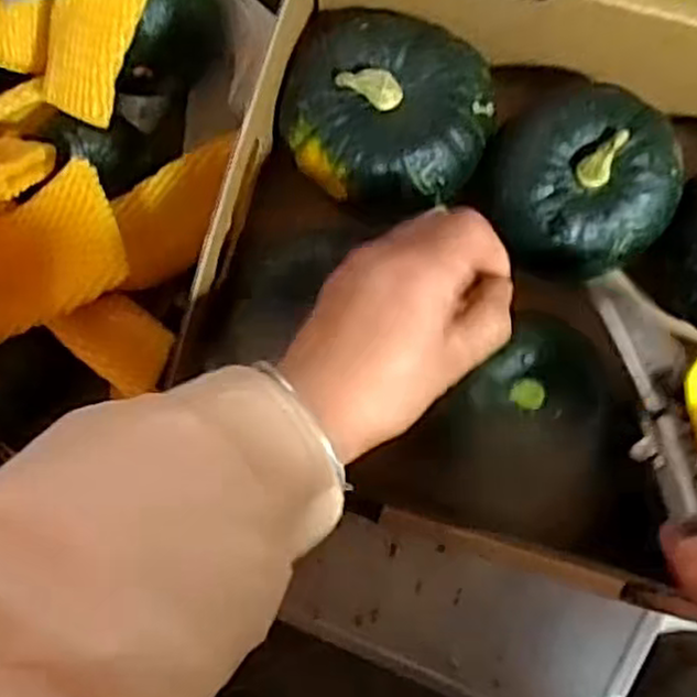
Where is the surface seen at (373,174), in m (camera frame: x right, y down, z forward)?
(0.010, -0.081, 0.403)

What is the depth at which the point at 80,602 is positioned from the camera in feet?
0.74

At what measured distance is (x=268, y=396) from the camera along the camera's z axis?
293 millimetres

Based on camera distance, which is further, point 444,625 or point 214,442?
point 444,625

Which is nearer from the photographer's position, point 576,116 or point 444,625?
point 576,116

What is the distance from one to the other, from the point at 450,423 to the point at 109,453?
0.18m

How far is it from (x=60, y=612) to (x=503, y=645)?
0.31 m

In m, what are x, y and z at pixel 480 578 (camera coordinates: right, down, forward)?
(0.075, 0.134, 0.457)

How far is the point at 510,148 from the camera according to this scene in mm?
408

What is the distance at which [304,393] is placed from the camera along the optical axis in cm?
31.6

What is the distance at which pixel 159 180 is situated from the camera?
51.0 centimetres

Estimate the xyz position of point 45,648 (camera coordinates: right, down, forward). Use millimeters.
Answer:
(-89, 89, 216)

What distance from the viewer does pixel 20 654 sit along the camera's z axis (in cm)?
21.1

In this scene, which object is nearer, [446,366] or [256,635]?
[256,635]

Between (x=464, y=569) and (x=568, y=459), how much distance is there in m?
0.11

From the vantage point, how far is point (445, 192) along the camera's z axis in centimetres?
41.6

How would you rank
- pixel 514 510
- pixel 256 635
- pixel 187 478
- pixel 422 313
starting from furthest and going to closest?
pixel 514 510, pixel 422 313, pixel 256 635, pixel 187 478

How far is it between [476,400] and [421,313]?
8.1 cm

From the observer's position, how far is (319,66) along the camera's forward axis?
41.1 cm

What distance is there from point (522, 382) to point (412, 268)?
98 millimetres

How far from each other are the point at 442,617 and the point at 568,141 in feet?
0.84

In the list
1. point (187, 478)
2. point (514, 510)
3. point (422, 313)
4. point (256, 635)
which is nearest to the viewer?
point (187, 478)

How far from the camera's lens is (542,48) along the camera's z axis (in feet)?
1.35
